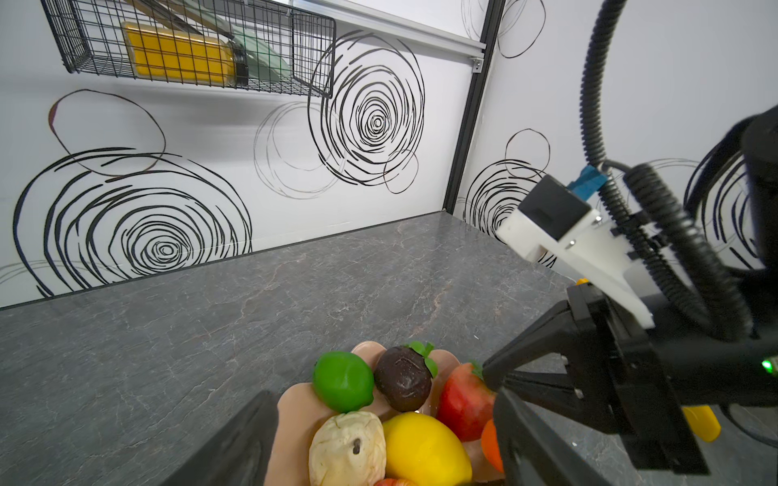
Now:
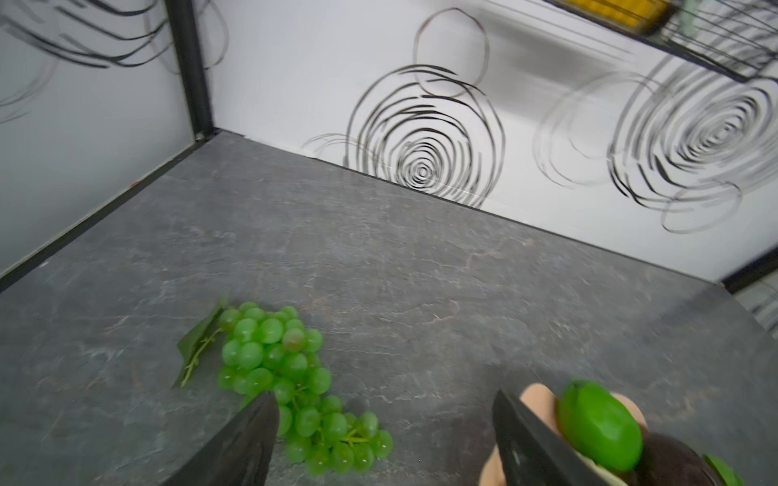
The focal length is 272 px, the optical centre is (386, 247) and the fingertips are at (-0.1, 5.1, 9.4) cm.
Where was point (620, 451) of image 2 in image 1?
[353, 391]
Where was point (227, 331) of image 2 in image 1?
out of view
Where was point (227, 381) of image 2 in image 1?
out of view
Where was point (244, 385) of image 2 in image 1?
out of view
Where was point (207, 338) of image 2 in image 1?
out of view
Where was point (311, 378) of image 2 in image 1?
out of view
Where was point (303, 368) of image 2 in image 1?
out of view
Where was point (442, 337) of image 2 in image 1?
[222, 406]
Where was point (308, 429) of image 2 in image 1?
out of view
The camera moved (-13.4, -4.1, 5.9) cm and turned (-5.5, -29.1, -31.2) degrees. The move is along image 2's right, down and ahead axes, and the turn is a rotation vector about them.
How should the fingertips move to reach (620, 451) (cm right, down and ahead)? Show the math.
In image 1: (353, 391)
Lens distortion: small
Without the rotation = (353, 391) rotated by (5.5, 29.1, 31.2) degrees = (425, 360)
Disparity in x = 425 - 620 = -195 px
Pixels from centre = 425 - 386 = 39 px
Depth = (focal length * move right - pixels from centre * move ahead) / disparity = (272 * (-13.4) - 39 * 5.9) / (-195) = (-3644.8 - 230.1) / (-195) = -3874.9 / (-195) = 19.9 cm
Right of the camera ~ 17.2 cm
Down from the camera ~ 14.1 cm
From the fingertips = (right, down, depth) - fingertips = (17.2, 14.1, 19.9) - (-0.1, 5.1, 9.4) = (17.3, 9.0, 10.5) cm
Between the fingers? no
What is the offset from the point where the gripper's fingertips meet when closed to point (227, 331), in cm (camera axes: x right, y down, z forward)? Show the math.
In image 1: out of view, so can't triangulate
Depth ~ 22.7 cm
Right of the camera ~ -13.3 cm
Down from the camera ~ 6.5 cm
From the fingertips = (right, down, depth) - fingertips = (-13.3, 6.5, 22.7) - (-0.1, 5.1, 9.4) = (-13.2, 1.4, 13.3) cm
Between the fingers? no
